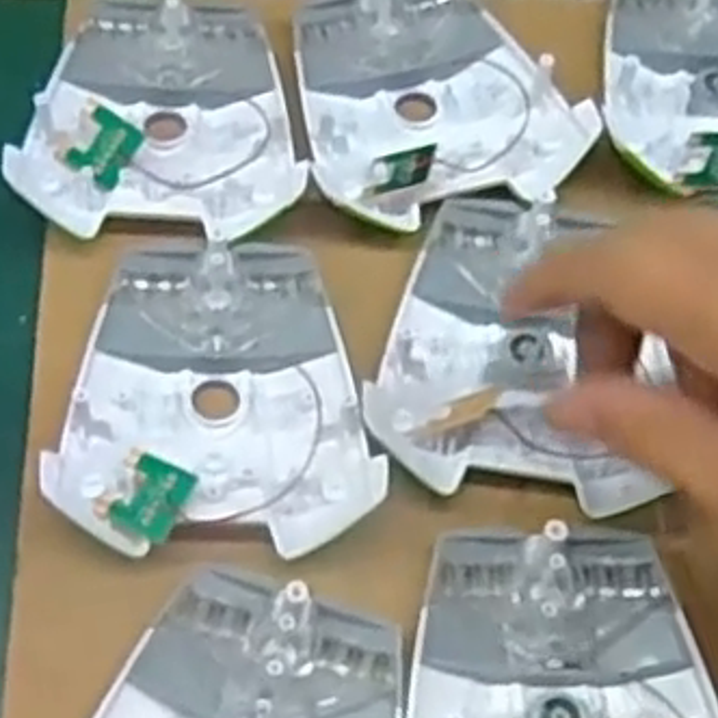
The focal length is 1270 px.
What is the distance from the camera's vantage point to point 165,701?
0.37m

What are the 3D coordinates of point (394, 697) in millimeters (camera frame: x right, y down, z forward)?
(10, 97, 369)

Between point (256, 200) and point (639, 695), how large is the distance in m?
0.20

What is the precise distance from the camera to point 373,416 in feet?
1.31

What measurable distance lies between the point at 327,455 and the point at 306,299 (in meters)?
0.06

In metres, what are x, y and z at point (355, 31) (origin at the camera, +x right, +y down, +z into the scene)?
(-0.001, -0.125, 0.482)

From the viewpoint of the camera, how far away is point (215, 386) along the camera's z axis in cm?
41.8

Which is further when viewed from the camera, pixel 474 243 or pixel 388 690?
pixel 474 243

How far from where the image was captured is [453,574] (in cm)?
39.3

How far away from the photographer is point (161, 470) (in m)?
0.39

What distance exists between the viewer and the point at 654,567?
0.40 m

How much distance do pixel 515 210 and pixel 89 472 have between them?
175 millimetres

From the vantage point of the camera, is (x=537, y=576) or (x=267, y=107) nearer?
(x=537, y=576)

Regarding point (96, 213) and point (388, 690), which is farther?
point (96, 213)

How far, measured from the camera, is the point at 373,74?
477mm

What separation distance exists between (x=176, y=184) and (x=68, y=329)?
0.07 meters

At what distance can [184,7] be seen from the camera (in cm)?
47.7

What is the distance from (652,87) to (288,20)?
13.9cm

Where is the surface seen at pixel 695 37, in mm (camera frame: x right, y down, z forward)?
(129, -124, 500)

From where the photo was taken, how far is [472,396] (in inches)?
16.19

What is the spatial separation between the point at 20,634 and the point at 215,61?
0.22m
